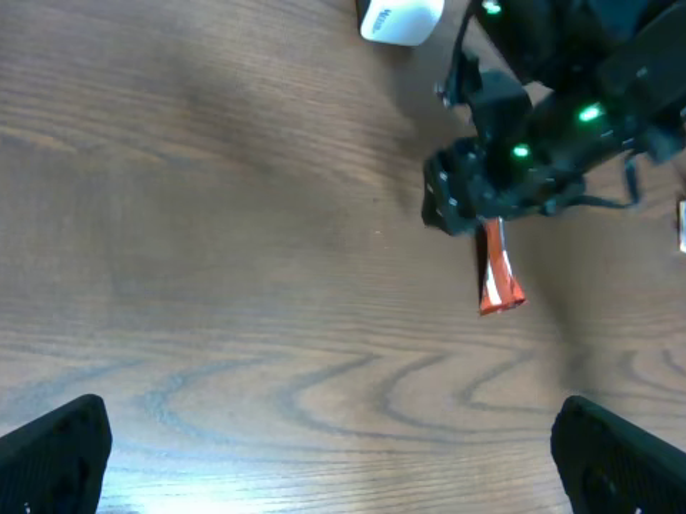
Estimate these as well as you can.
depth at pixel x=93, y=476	3 inches
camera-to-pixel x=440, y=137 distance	22 inches
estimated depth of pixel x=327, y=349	18 inches
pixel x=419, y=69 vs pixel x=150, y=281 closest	pixel x=150, y=281
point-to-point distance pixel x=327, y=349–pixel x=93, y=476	14 inches
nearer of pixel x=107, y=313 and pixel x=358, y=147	pixel x=107, y=313
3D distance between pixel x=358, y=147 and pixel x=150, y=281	10 inches
